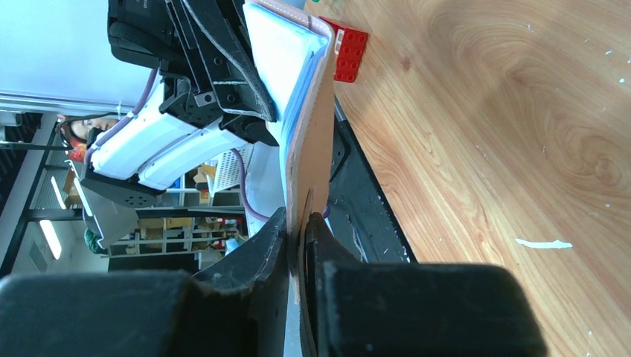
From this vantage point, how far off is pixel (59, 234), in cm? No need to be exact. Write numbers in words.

four hundred thirteen centimetres

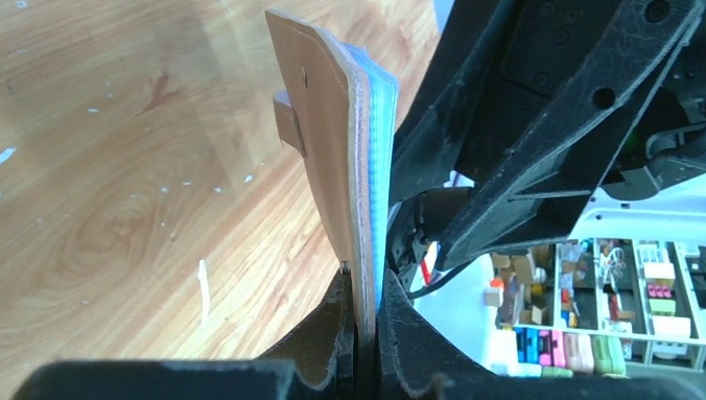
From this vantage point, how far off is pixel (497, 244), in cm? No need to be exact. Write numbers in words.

seventeen centimetres

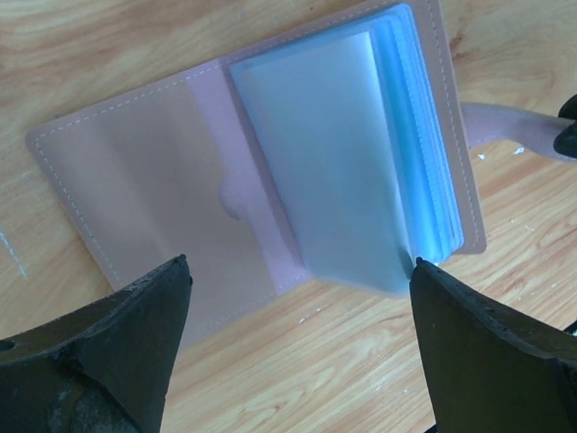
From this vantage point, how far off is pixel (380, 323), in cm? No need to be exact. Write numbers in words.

twenty-three centimetres

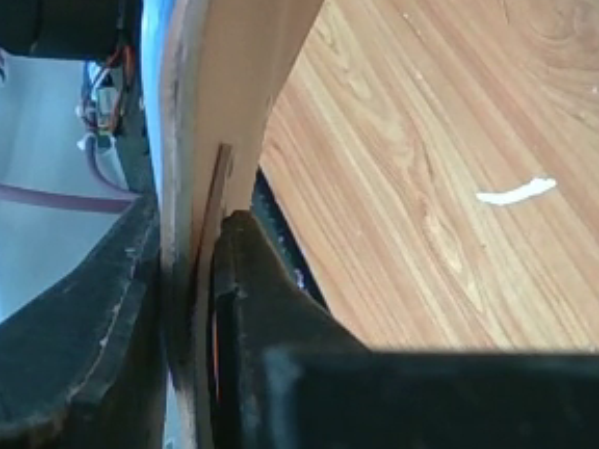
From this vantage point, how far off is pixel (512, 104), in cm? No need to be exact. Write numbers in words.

twenty-eight centimetres

